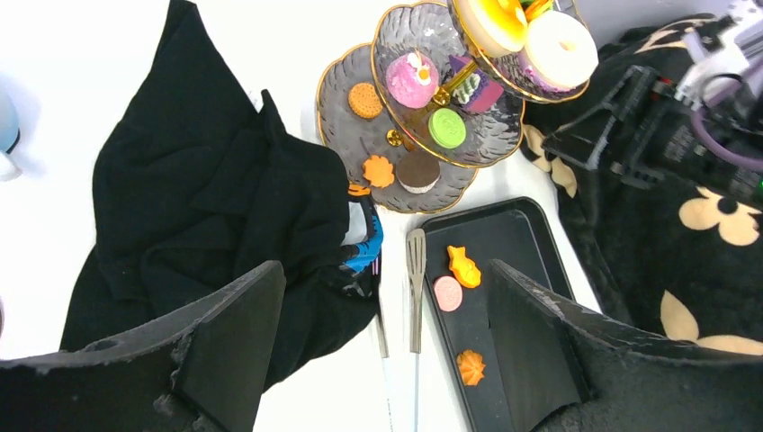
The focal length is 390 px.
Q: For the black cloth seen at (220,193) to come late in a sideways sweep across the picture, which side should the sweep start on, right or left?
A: right
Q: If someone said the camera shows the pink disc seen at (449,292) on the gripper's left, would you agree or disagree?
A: disagree
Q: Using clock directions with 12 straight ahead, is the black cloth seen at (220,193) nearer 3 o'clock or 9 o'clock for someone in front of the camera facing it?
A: 3 o'clock
